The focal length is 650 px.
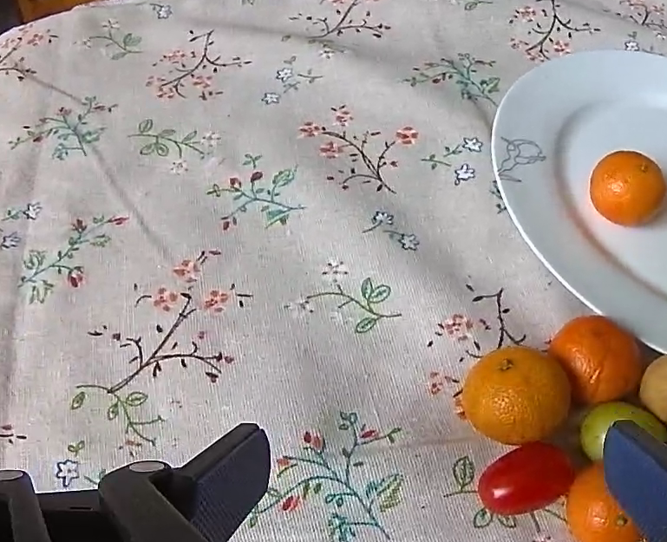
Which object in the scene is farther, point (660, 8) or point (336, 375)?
point (660, 8)

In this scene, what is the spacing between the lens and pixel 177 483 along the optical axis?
106mm

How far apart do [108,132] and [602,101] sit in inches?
9.73

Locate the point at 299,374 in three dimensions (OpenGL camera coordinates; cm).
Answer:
(-1.2, -3.5, -22.1)

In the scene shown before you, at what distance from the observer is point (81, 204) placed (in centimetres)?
27.0

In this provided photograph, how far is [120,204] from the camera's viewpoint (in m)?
0.271

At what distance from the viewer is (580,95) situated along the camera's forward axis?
30.1 centimetres

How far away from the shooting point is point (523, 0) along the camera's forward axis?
0.348 metres

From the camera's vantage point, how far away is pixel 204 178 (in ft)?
0.916

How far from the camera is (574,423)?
204 mm

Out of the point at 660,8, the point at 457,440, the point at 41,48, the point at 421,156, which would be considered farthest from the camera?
the point at 660,8

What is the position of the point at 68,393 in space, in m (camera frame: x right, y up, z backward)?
(-0.096, -0.043, -0.216)

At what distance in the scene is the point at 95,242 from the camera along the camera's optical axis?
257 millimetres

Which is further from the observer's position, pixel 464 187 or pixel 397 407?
pixel 464 187

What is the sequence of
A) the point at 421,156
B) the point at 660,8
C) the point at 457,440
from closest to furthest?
the point at 457,440, the point at 421,156, the point at 660,8

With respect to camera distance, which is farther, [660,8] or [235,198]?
[660,8]

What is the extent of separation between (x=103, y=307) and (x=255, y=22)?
19.5cm

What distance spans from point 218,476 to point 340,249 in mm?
147

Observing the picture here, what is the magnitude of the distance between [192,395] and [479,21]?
25.9cm

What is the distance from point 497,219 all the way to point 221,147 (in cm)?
12.7

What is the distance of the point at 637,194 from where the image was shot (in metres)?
0.239

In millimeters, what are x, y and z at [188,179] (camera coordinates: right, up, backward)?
(-64, 40, -279)

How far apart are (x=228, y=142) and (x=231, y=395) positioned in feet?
0.413
